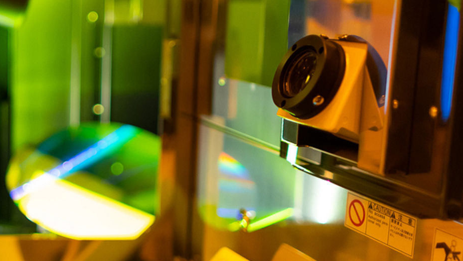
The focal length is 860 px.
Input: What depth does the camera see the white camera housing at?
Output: Maybe 750 millimetres.
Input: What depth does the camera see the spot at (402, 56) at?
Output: Maybe 705 millimetres.
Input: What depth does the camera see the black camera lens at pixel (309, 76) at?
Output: Maybe 765 millimetres.
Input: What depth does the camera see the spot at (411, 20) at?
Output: Maybe 697 millimetres.
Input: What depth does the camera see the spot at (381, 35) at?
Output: Maybe 718 millimetres.
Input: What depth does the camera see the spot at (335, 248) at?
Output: Maybe 929 millimetres.
